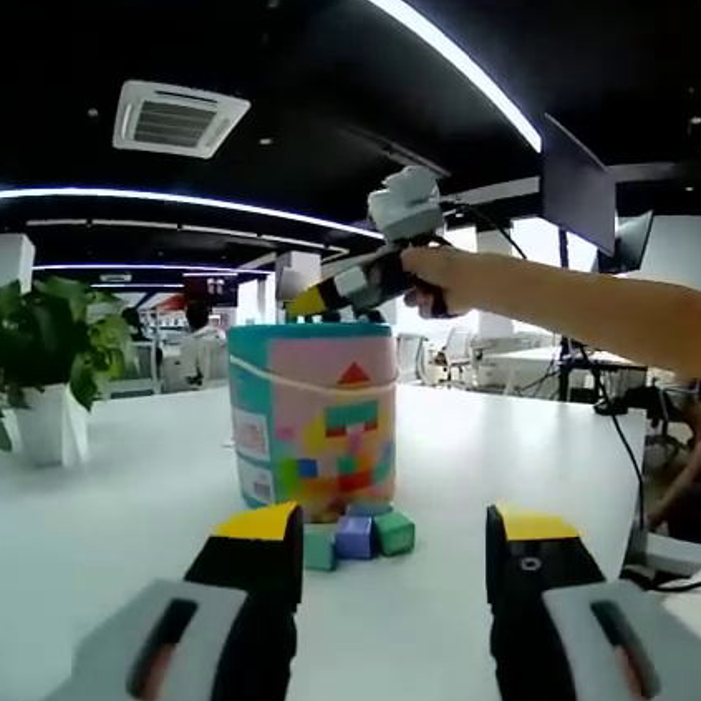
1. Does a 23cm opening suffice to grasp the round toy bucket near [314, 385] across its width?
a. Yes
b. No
a
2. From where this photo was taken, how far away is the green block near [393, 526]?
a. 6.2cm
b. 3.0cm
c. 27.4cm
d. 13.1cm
c
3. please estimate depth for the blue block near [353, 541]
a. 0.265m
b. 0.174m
a
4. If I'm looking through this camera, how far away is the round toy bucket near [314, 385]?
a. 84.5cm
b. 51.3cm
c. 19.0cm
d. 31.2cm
d
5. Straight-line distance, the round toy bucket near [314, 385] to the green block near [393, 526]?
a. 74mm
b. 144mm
b
